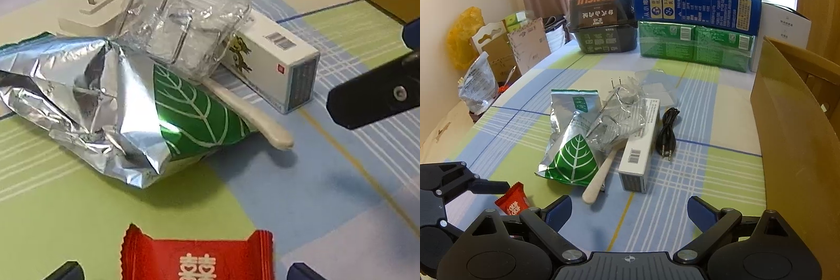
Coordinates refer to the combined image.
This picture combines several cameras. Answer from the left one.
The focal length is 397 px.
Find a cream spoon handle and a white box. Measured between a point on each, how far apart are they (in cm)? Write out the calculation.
Cream spoon handle: pixel (255, 118), depth ≈ 19.9 cm
White box: pixel (274, 59), depth ≈ 20.7 cm
Gap in the image plane ≈ 3.6 cm
Depth gap = 20.7 − 19.9 = 0.8 cm
Total distance = √(gap in the image plane² + depth gap²) = √(3.6² + 0.8²) = 3.7 cm
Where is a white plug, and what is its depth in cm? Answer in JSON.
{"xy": [91, 12], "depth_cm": 27.0}
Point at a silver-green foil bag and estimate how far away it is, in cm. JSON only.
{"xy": [109, 104], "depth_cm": 19.4}
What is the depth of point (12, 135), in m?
0.236
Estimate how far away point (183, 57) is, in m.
0.212
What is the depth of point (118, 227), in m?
0.186
